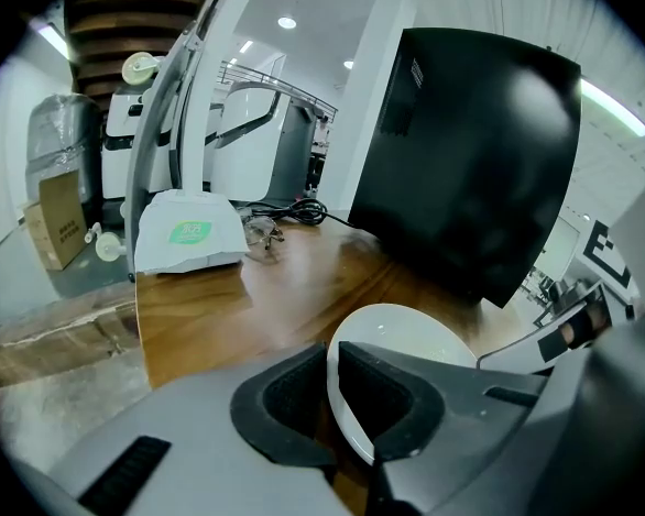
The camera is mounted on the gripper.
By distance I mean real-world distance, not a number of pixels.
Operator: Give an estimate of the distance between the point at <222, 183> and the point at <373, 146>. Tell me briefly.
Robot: roughly 1.179 meters
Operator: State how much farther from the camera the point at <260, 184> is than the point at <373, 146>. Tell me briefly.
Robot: My estimate is 0.823 meters.
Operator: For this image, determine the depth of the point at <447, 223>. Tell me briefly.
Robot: It's about 0.248 meters away.
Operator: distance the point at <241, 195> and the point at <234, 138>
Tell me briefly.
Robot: Looks like 0.399 meters.
